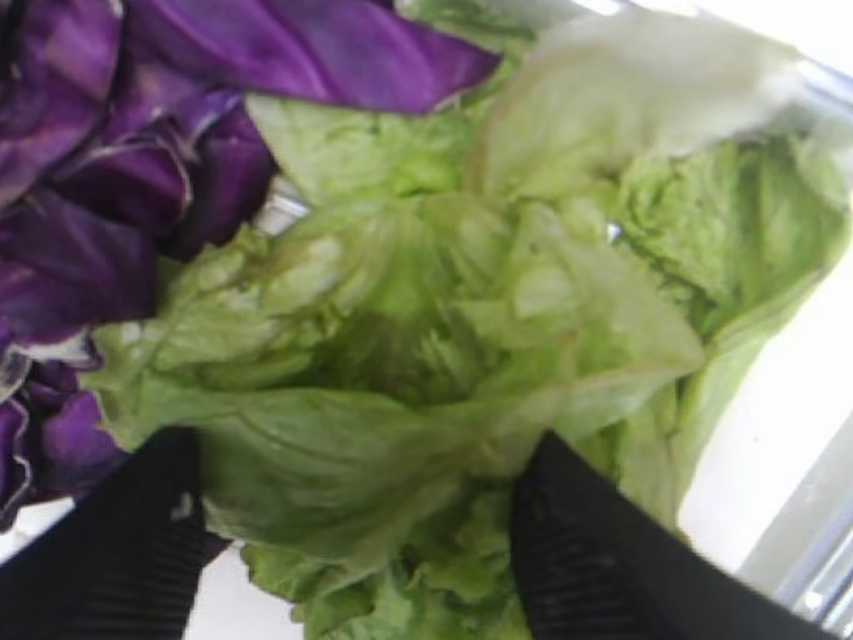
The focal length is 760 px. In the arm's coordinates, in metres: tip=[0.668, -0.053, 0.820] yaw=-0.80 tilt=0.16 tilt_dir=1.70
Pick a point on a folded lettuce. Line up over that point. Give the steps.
Folded lettuce: pixel (433, 334)
Where the gripper would land: (358, 488)
Error right in the picture ~ 0.010 m
Error up in the picture ~ 0.019 m
Picture right, in the arm's axes = (cos(yaw), sin(yaw)) = (cos(-0.80), sin(-0.80)) = (0.697, -0.717)
Picture up, in the arm's axes = (-sin(yaw), cos(yaw)) = (0.717, 0.697)
Move = error right * picture right + error up * picture up = 0.010 * (0.697, -0.717) + 0.019 * (0.717, 0.697) = (0.021, 0.006) m
Target = tip + move = (0.668, -0.053) + (0.021, 0.006) = (0.689, -0.047) m
Distance to move = sqrt(0.021**2 + 0.006**2) = 0.022 m
Lined up before moving (within 0.02 m)? 0.022 >= 0.02, so no
